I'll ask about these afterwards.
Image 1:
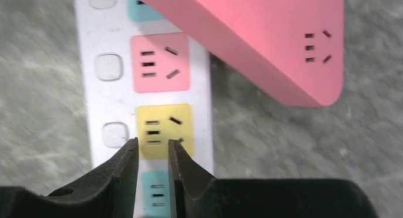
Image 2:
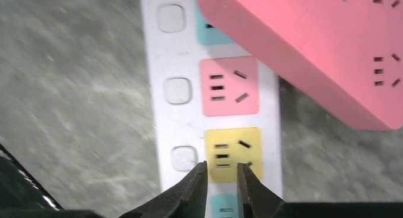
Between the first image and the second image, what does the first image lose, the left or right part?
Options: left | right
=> left
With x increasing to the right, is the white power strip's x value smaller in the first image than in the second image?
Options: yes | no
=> yes
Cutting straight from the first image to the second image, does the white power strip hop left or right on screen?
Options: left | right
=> right
